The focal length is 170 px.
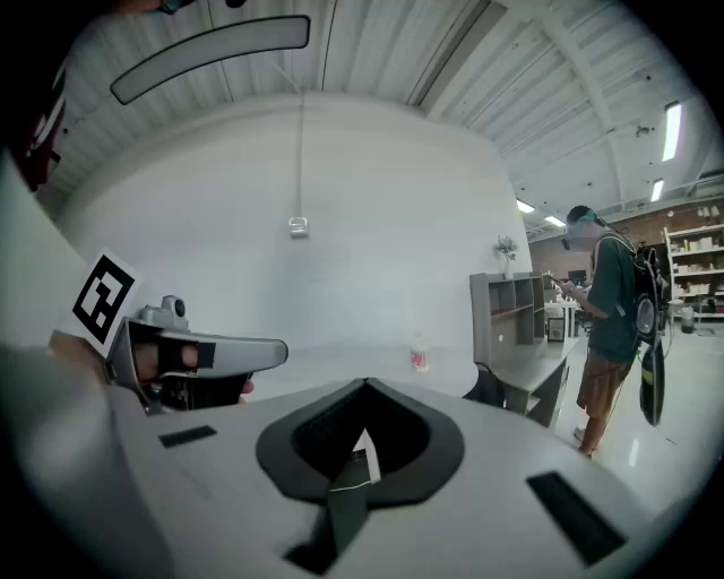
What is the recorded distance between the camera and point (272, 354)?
4.78 inches

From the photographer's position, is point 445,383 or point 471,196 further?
point 471,196

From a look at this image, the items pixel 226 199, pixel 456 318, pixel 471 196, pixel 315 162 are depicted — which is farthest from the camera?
pixel 471 196

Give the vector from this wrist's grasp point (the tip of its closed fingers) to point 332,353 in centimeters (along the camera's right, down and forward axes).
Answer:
(-12.4, 20.4, 56.4)

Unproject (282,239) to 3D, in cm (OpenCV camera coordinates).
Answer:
(-39.4, -24.9, 76.1)

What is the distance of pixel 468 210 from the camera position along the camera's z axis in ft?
3.48

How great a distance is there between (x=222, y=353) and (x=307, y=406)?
8.1cm

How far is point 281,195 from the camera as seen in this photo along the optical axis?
2.509 ft

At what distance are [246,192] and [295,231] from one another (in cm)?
39.0

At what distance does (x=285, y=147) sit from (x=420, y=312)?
123.5 centimetres

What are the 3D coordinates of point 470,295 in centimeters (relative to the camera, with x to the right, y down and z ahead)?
(69.7, 3.3, 102.0)

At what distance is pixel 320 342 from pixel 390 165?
1.10m

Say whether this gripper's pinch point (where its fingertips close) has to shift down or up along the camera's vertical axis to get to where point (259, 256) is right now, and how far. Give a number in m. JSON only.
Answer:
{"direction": "up", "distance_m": 0.218}

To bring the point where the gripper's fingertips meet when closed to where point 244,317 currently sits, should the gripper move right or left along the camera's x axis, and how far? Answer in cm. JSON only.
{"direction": "left", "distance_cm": 54.9}

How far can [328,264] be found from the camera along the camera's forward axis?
2.649 feet

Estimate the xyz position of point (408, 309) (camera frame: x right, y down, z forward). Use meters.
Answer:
(0.242, 0.101, 0.900)

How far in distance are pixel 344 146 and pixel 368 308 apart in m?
0.97

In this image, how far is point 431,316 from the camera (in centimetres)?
93.6

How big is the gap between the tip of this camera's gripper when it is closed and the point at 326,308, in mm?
709

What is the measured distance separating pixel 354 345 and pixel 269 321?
16.50 inches

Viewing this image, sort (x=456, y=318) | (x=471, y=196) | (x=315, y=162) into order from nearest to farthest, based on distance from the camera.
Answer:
(x=315, y=162)
(x=456, y=318)
(x=471, y=196)

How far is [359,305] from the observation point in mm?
833

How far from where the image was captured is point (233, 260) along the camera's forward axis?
0.70m

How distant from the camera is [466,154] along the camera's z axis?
1125mm

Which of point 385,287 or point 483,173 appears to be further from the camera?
point 483,173

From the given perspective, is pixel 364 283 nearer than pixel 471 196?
Yes

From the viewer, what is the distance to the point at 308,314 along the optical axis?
77.2cm
